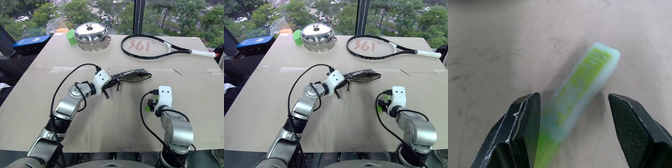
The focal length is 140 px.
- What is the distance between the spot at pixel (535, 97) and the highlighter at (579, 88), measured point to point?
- Roughly 3.0 cm
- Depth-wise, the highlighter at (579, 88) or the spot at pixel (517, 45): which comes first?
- The highlighter at (579, 88)
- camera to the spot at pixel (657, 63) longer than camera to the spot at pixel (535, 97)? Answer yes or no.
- Yes
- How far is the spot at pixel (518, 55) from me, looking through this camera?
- Roughly 12.0 cm
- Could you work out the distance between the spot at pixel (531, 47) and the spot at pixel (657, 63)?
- Roughly 10.7 cm
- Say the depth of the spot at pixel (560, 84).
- Roughly 11.0 cm
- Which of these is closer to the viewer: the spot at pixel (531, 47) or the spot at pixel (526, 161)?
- The spot at pixel (526, 161)
